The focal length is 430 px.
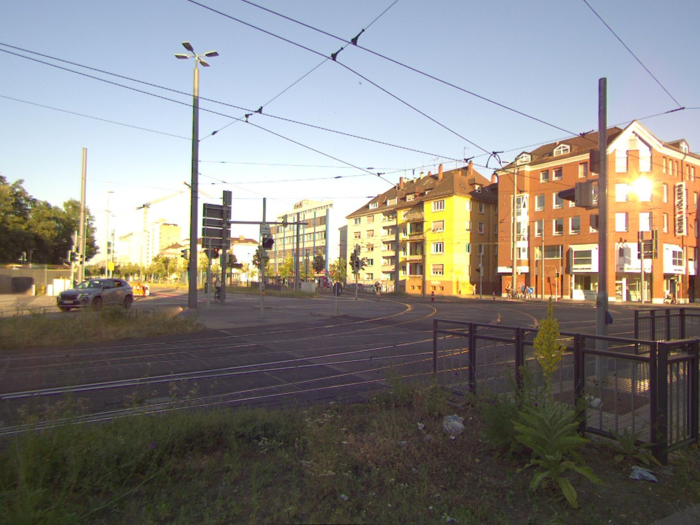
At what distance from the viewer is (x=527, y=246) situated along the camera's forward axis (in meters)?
58.2

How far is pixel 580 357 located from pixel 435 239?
6136cm

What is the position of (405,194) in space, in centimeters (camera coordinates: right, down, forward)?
(1013, -1183, 7929)

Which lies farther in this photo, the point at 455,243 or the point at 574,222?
the point at 455,243

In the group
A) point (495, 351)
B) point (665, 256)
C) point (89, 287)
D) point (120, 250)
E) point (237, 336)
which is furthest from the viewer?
point (665, 256)

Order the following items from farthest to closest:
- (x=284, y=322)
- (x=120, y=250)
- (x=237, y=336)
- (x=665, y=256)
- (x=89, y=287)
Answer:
1. (x=665, y=256)
2. (x=120, y=250)
3. (x=89, y=287)
4. (x=284, y=322)
5. (x=237, y=336)

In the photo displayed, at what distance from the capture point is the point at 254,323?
1309 cm

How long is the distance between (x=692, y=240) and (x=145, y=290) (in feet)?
210

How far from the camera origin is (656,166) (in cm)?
5042

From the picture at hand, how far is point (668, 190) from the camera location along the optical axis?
5187 centimetres

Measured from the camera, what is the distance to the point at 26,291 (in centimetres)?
3580

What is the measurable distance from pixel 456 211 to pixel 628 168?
897 inches

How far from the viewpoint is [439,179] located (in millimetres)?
71224

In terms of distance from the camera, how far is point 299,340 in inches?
388

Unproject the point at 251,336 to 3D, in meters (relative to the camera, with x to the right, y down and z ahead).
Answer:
(-2.42, 1.75, 10.47)

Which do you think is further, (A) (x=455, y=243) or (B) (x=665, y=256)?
(A) (x=455, y=243)

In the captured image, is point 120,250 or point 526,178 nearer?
point 120,250

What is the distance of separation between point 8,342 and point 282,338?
18.5 feet

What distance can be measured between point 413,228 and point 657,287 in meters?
36.2

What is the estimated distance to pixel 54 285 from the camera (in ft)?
121

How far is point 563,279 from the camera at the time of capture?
54.3 metres

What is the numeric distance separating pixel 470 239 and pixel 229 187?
4932 centimetres

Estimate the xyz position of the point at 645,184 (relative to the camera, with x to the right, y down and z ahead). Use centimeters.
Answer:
(3354, -847, 5061)
